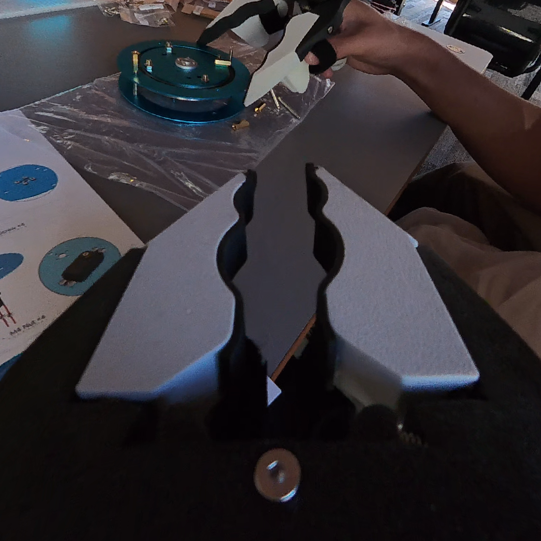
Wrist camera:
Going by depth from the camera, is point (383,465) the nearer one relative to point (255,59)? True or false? true
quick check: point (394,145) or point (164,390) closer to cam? point (164,390)
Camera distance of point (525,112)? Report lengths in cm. 38.3
